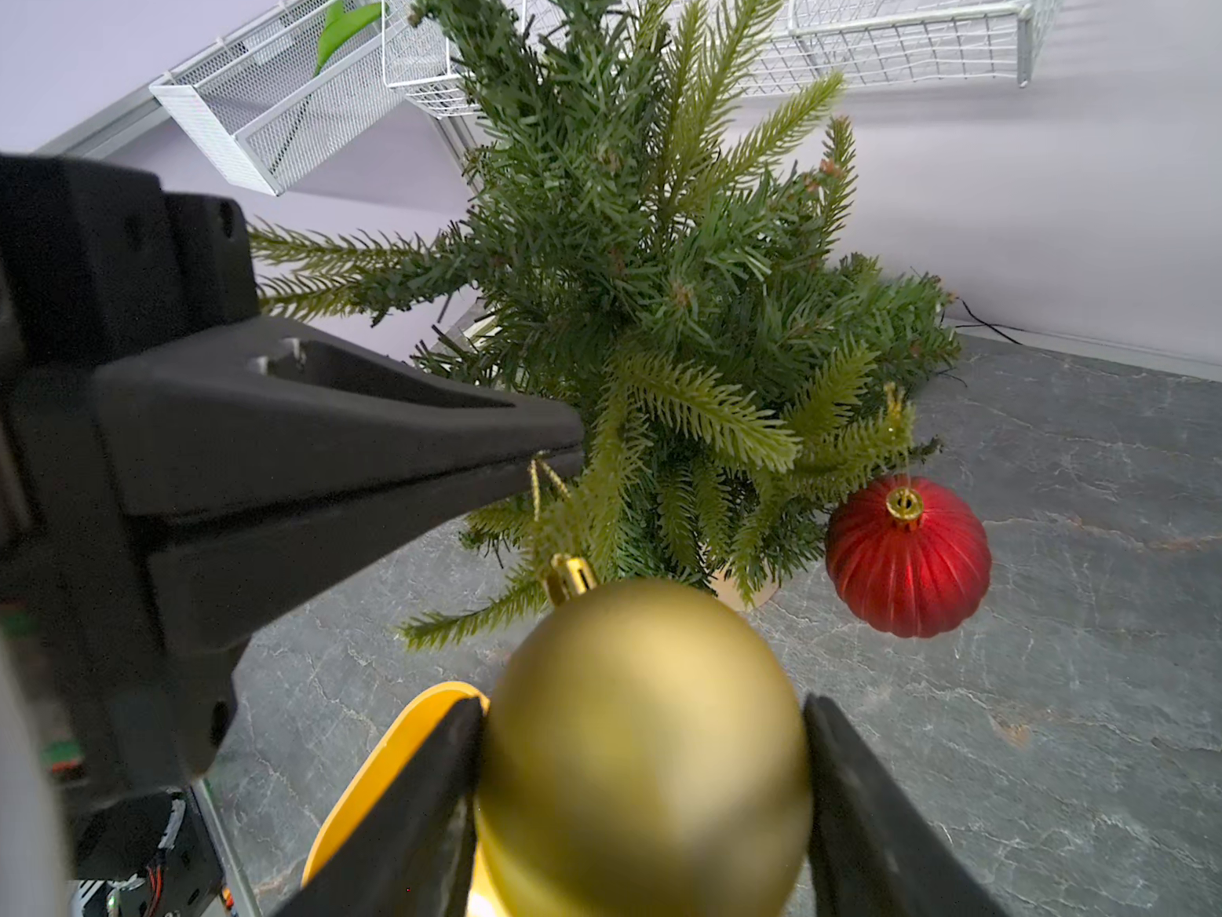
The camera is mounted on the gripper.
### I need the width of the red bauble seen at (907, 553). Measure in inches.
2.1 in, roughly.

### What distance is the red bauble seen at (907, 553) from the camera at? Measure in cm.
I'd estimate 17.9 cm.

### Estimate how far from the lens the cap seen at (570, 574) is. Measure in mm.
Its depth is about 97 mm.

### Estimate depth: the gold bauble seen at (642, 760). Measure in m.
0.071 m or so.

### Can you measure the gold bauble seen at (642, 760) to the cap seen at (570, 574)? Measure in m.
My estimate is 0.034 m.

